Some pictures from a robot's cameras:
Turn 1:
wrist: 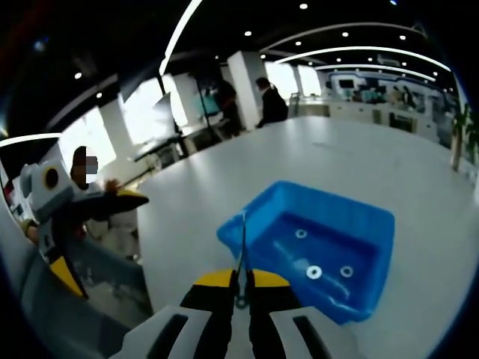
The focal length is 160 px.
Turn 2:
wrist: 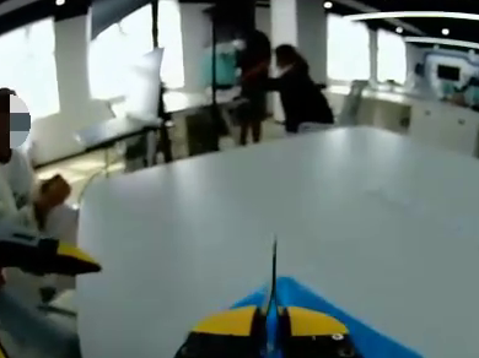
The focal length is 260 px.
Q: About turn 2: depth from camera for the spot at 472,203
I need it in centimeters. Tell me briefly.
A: The camera depth at the spot at 472,203 is 41.1 cm.
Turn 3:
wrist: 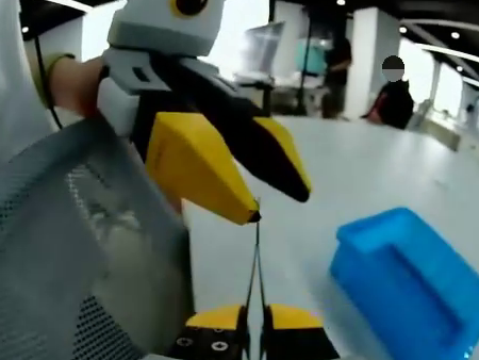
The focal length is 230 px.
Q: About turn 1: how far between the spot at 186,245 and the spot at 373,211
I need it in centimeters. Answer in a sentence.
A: The actual distance between the spot at 186,245 and the spot at 373,211 is close to 26.4 cm.
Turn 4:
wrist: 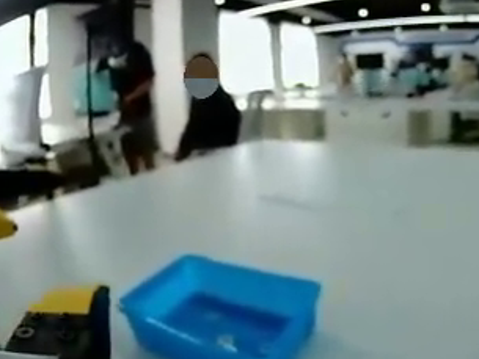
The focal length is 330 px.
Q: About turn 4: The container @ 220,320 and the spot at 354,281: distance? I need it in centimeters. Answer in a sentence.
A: The actual distance between the container @ 220,320 and the spot at 354,281 is close to 16.9 cm.
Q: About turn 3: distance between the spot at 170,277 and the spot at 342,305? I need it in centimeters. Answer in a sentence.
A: The distance from the spot at 170,277 to the spot at 342,305 is 16.6 cm.
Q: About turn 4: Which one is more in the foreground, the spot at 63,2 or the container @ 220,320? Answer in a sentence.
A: Of the spot at 63,2 and the container @ 220,320, the one in front from the camera's view is the container @ 220,320.
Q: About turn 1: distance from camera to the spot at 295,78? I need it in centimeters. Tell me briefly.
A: The spot at 295,78 is at a depth of 404.7 cm.
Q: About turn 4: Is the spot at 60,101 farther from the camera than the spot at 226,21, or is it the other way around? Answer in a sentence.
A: Between the spot at 60,101 and the spot at 226,21, the one lying at greater depth is the spot at 226,21.
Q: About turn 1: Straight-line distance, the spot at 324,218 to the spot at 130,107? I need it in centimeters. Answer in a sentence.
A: A string stretched from the spot at 324,218 to the spot at 130,107 would measure 425.6 cm.
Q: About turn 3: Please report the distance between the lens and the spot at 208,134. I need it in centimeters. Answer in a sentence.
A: The distance between the lens and the spot at 208,134 is 8.7 cm.
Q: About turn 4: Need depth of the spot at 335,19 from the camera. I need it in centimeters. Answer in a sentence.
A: The image puts the spot at 335,19 at a depth of 446.7 cm.
